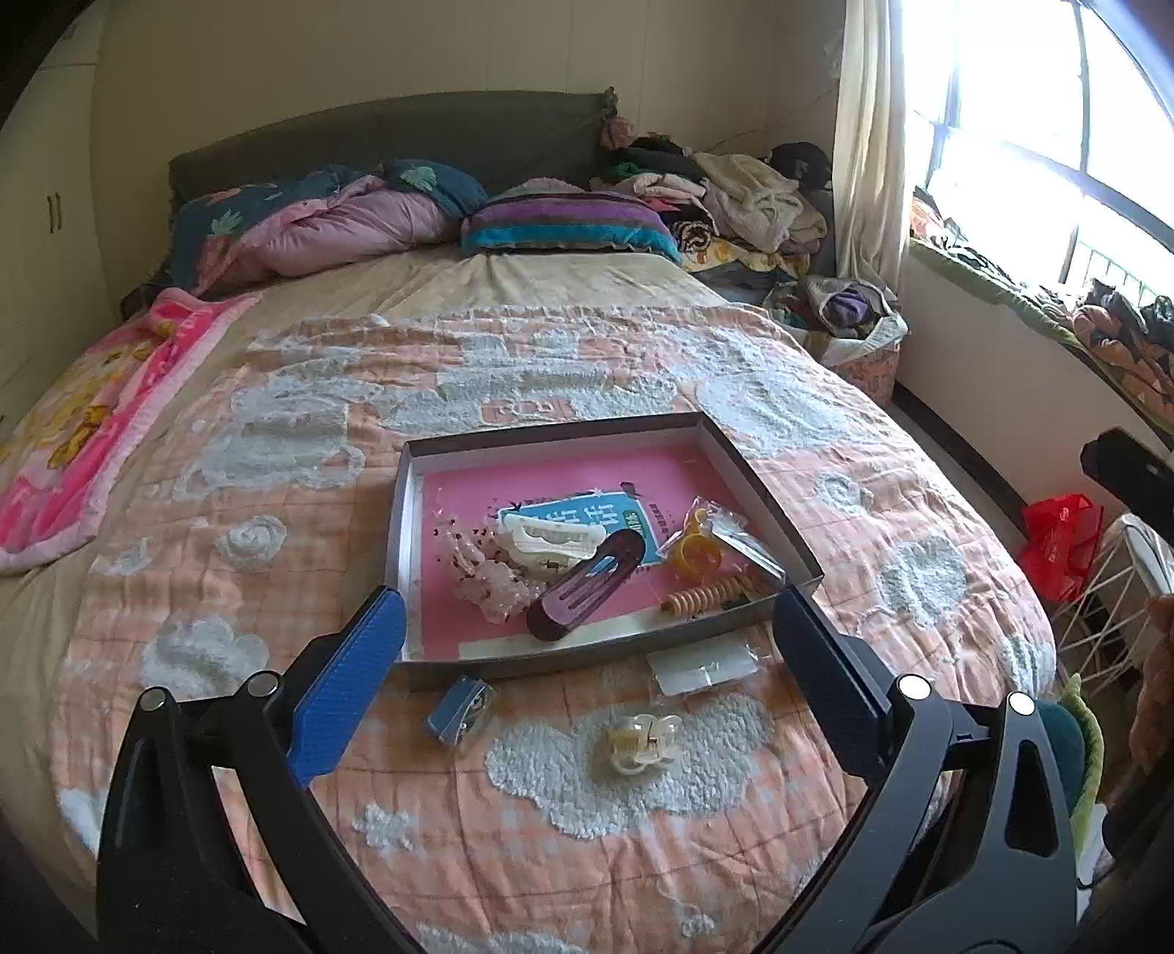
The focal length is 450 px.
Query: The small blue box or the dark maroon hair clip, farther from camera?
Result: the dark maroon hair clip
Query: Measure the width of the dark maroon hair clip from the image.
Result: about 3.4 centimetres
